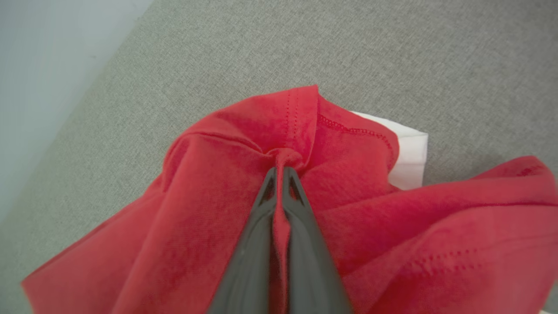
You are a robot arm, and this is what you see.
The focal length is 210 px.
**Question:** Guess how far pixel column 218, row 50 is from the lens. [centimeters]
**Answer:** I'd say 17.0 centimeters.

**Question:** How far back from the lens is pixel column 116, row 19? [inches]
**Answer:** Approximately 11.8 inches.

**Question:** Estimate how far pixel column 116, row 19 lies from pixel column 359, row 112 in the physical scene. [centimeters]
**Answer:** 37.1 centimeters

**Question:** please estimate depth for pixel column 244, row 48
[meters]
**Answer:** I'd say 0.164 meters.

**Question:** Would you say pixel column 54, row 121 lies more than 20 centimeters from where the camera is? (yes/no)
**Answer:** yes

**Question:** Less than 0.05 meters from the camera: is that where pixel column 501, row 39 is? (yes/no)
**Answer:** no

